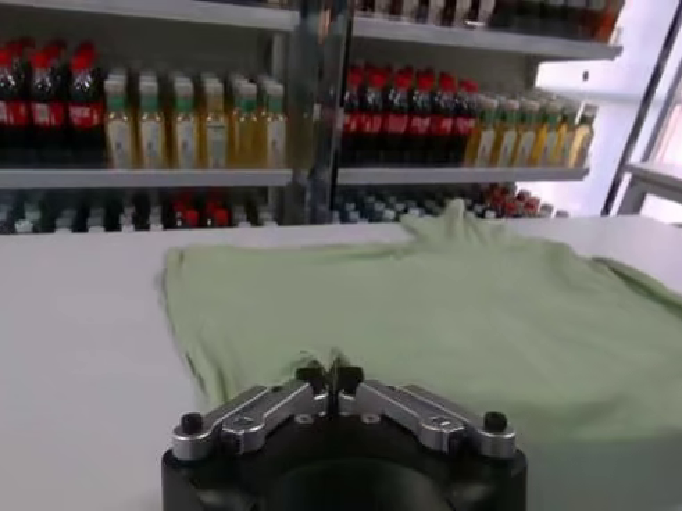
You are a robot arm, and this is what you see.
the shirt at (481, 320) distance from lens: 19.0 inches
measured depth of the point at (196, 86): 42.2 inches
the point at (438, 135)–the shirt at (481, 320) distance: 35.7 inches
the point at (438, 135) z-depth: 50.8 inches
